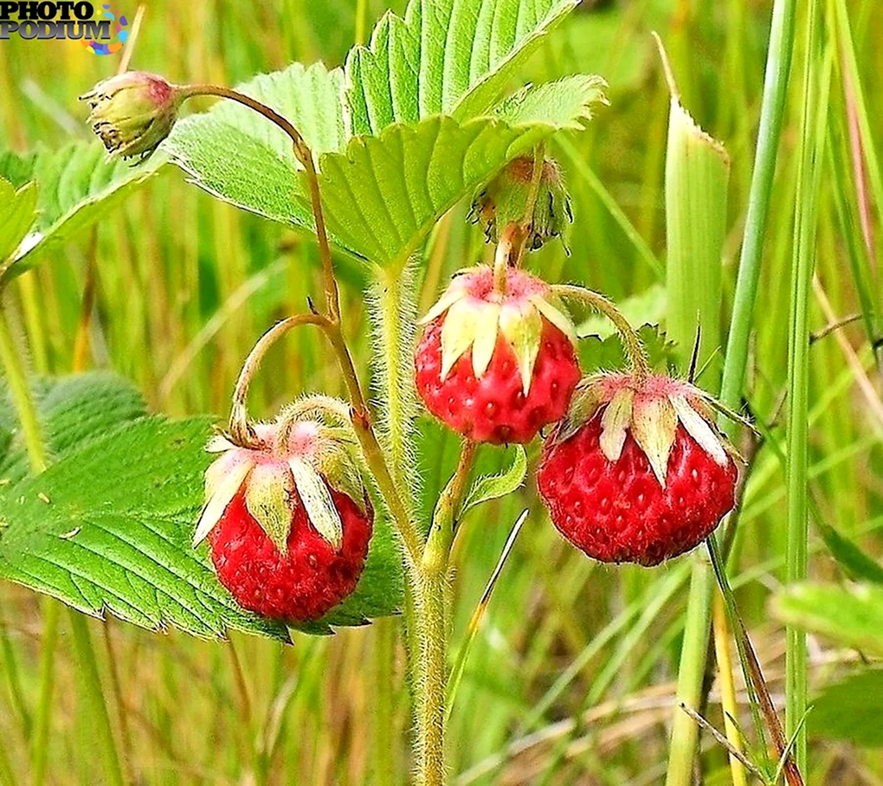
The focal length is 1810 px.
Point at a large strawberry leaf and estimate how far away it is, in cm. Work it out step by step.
Location: (374, 169)
Opposite edges: (194, 179), (589, 116)
Span in the image = √((589 − 194)² + (179 − 116)²) = 400 px
Physical span ≈ 3.0 cm
Depth = focal length × physical span / span in the image = 1810 × 3.0 / 400 = 13.6 cm
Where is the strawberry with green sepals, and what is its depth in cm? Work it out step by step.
Location: (287, 518)
Opposite edges: (280, 417), (294, 620)
Span in the image = √((294 − 280)² + (620 − 417)²) = 203 px
Physical span ≈ 1.5 cm
Depth = focal length × physical span / span in the image = 1810 × 1.5 / 203 = 13.4 cm
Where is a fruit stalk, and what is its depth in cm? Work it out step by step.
Location: (310, 178)
Opposite edges: (220, 85), (338, 321)
Span in the image = √((338 − 220)² + (321 − 85)²) = 264 px
Physical span ≈ 1.9 cm
Depth = focal length × physical span / span in the image = 1810 × 1.9 / 264 = 13.0 cm
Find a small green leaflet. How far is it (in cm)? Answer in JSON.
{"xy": [498, 482], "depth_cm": 13.7}
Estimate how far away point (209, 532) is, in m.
0.14
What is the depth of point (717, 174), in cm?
15.3
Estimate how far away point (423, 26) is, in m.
0.15
